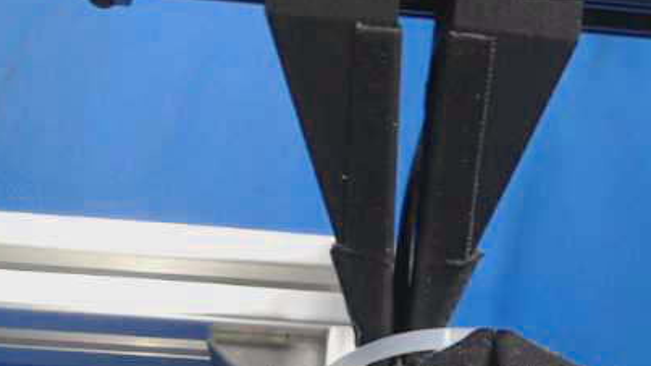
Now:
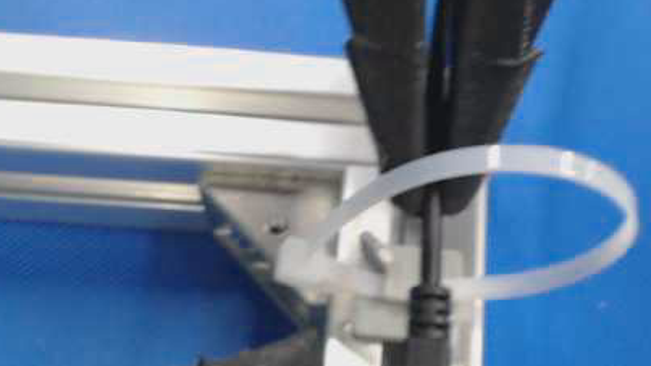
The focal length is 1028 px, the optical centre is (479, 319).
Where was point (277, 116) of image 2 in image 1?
[271, 283]
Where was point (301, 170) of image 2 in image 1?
[291, 329]
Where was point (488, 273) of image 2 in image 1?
out of view
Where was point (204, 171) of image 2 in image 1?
[210, 330]
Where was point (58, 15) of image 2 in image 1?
[86, 188]
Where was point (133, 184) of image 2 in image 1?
[151, 338]
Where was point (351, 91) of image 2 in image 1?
[332, 262]
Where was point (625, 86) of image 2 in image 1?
[562, 246]
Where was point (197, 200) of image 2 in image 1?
[204, 352]
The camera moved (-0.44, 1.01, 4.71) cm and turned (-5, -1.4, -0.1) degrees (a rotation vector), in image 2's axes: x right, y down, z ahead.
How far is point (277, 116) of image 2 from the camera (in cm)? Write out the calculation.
In image 1: (271, 283)
Lens distortion: small
Without the rotation = (271, 283) rotated by (5, 1.4, 0.1) degrees = (296, 193)
Shift in y = 193 - 116 = 77 px
Pixels from centre = 193 - 319 = -126 px
Depth = (focal length * move down - pixels from centre * move ahead) / shift = (1028 * 1.01 - (-126) * 4.71) / 77 = (1038.28 - (-593.46)) / 77 = 1631.74 / 77 = 21.2 cm
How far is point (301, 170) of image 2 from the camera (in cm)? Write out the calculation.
In image 1: (291, 329)
Lens distortion: small
Without the rotation = (291, 329) rotated by (5, 1.4, 0.1) degrees = (316, 239)
Shift in y = 239 - 170 = 69 px
Pixels from centre = 239 - 319 = -80 px
Depth = (focal length * move down - pixels from centre * move ahead) / shift = (1028 * 1.01 - (-80) * 4.71) / 69 = (1038.28 - (-376.8)) / 69 = 1415.08 / 69 = 20.5 cm
